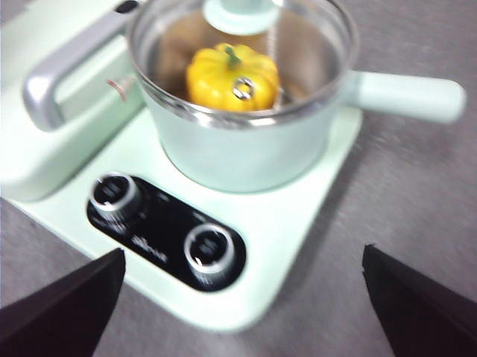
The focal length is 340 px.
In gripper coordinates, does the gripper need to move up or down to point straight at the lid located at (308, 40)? Up
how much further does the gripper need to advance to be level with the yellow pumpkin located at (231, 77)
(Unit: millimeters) 173 mm
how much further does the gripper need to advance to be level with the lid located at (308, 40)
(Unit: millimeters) 183 mm
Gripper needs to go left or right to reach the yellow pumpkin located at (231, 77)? Left
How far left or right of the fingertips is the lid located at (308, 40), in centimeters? 5.0 cm right
